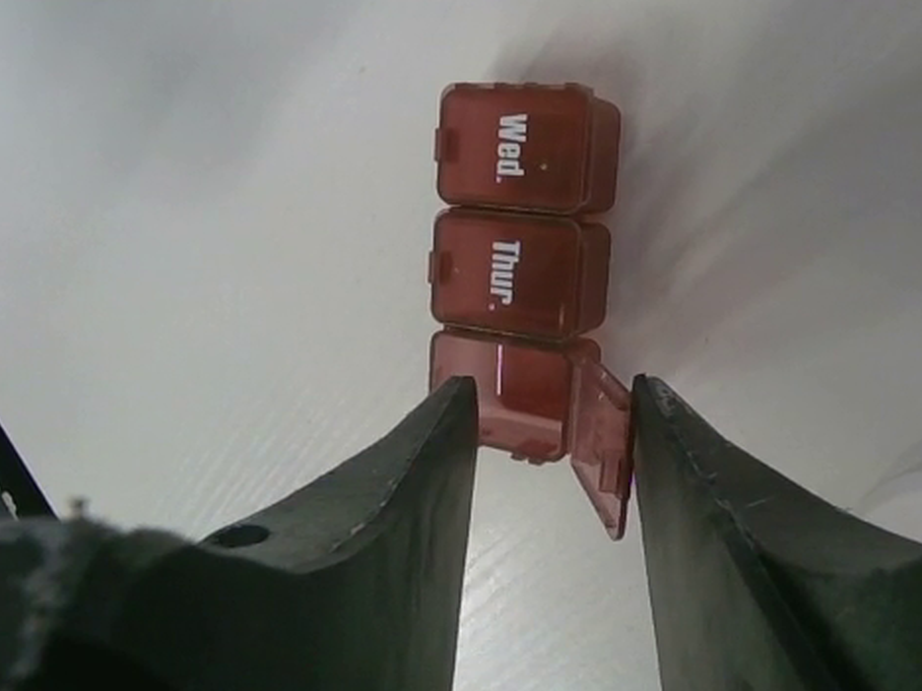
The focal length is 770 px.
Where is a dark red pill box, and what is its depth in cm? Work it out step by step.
Position in the image: (534, 148)
Opposite edges: (436, 149), (617, 149)
Span in the image = 617 - 436 = 181 px
Real span: about 4.2 cm
Depth = focal length * real span / span in the image = 770 * 4.2 / 181 = 17.9 cm
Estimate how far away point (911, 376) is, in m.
0.160
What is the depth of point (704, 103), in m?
0.174
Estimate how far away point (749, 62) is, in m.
0.169
